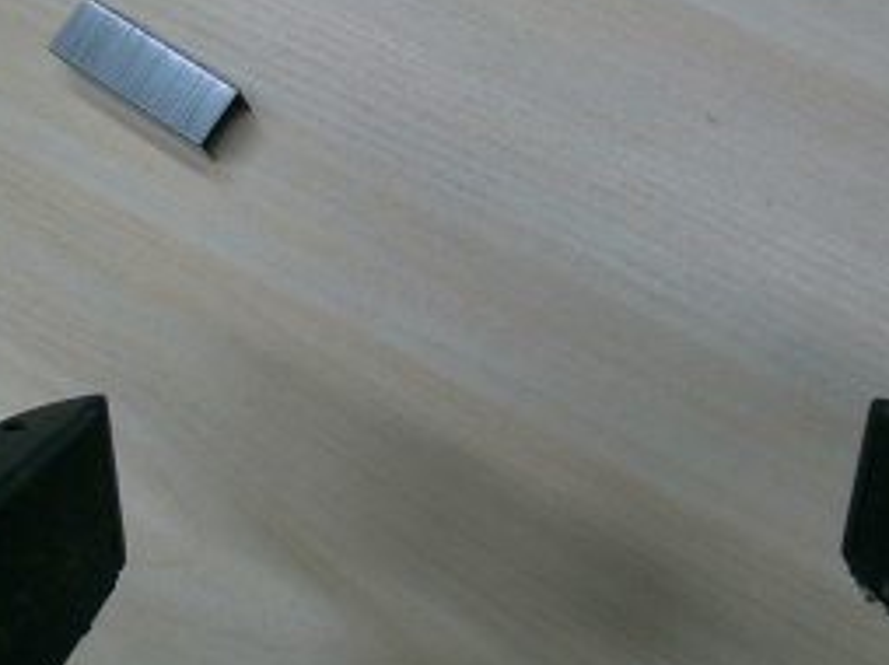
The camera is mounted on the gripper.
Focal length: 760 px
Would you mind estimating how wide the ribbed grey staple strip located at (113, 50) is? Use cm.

1.3 cm.

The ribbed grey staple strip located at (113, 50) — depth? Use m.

0.137 m.

